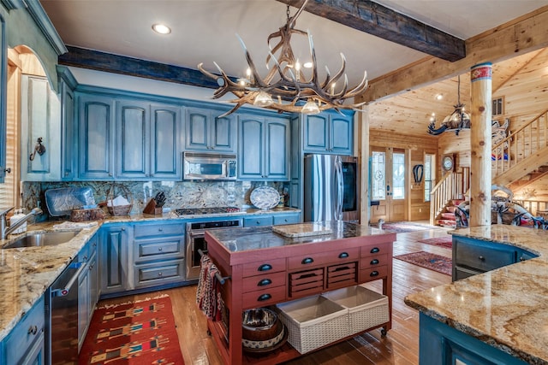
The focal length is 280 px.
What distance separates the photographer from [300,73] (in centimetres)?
225

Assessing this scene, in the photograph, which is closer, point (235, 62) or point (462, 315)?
point (462, 315)

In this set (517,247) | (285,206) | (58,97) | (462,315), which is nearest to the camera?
(462,315)

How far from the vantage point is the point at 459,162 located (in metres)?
8.77

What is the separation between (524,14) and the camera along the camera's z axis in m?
2.53

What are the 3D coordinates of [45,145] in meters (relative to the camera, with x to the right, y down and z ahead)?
(-2.09, -0.34, 2.53)

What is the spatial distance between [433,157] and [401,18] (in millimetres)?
8080

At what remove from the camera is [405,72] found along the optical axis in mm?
3756

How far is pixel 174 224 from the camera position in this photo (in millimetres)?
3303

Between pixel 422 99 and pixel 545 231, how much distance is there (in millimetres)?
5919

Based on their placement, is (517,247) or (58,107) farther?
(58,107)

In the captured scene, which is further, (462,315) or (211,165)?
(211,165)

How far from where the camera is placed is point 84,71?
3.34 meters

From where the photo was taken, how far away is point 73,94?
3092 millimetres

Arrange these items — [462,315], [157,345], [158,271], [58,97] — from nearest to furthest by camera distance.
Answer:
1. [462,315]
2. [157,345]
3. [58,97]
4. [158,271]

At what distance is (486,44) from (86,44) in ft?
13.9

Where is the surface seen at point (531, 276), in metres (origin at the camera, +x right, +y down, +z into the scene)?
(1.19, 0.43, 1.27)

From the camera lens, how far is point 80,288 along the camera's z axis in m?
2.00

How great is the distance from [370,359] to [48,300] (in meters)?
2.08

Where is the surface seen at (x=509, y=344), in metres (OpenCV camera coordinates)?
(0.65, 0.45, 0.76)

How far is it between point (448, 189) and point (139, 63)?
333 inches

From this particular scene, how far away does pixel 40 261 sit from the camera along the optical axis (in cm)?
150

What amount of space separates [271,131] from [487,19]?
2.74m
